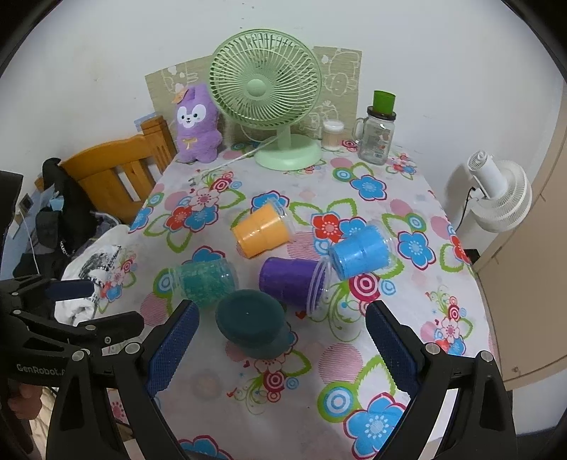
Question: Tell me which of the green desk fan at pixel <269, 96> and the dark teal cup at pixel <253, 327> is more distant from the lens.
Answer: the green desk fan

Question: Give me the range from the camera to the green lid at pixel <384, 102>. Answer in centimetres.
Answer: around 37.4 centimetres

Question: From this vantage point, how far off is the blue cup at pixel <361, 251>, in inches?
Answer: around 10.7 inches

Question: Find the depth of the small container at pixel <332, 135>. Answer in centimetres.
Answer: around 50.7 centimetres

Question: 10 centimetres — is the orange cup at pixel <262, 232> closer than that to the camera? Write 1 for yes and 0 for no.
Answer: 0

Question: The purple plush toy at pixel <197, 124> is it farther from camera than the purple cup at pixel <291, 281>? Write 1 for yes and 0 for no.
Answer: 1

